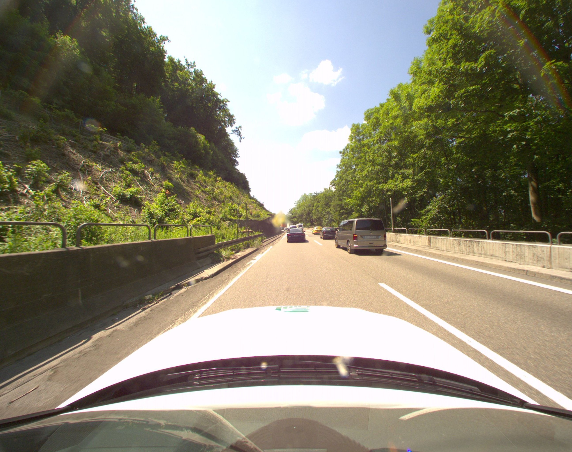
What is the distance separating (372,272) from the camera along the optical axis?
716 cm

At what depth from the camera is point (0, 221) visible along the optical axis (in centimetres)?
657

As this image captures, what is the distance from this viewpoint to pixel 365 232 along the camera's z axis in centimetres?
1074

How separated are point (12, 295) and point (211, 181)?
35034 millimetres

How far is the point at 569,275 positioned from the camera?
559 cm

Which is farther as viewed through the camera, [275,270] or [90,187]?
[90,187]

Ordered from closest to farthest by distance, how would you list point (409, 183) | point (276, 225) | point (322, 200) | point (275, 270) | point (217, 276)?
point (217, 276), point (275, 270), point (409, 183), point (276, 225), point (322, 200)

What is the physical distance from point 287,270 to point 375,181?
76.9ft

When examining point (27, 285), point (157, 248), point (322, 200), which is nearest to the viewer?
point (27, 285)

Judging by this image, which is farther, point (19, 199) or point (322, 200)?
point (322, 200)

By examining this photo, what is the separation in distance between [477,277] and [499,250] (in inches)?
123

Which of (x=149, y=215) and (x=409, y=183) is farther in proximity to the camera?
(x=409, y=183)

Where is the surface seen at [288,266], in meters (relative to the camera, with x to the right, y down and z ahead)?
(-0.07, 1.61, 8.41)

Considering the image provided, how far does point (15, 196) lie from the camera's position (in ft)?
30.0

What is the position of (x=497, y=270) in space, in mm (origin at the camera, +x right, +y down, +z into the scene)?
(7000, 1512, 7239)

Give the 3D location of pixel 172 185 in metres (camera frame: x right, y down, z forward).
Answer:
(-12.57, -4.10, 22.94)

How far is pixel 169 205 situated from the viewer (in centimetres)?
1742

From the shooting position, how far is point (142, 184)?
19.1 m

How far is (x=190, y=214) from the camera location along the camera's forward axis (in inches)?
731

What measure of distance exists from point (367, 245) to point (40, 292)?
10.6 meters

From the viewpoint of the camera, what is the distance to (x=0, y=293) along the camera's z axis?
247 centimetres

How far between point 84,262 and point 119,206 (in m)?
12.7

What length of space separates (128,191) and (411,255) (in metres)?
18.8
